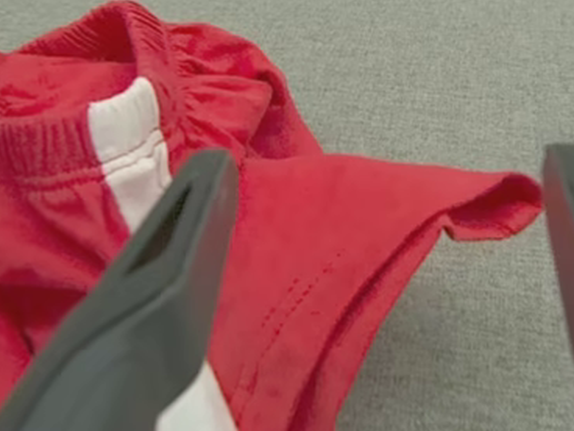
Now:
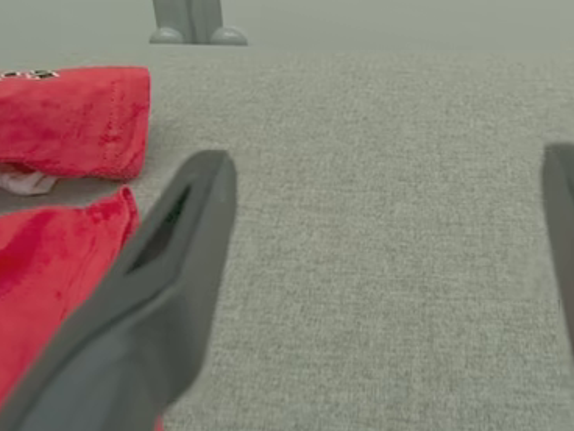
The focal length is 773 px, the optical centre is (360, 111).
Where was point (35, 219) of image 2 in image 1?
hidden
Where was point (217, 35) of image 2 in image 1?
out of view
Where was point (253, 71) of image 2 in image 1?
out of view
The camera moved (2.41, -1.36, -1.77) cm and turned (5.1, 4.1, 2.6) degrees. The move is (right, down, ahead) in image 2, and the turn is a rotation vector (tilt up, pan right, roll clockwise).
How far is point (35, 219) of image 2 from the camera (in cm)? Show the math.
Same point in image 1: hidden, so can't triangulate
Estimated depth ≈ 28.9 cm
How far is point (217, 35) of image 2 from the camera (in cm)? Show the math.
Same point in image 1: out of view, so can't triangulate
Estimated depth ≈ 83.4 cm
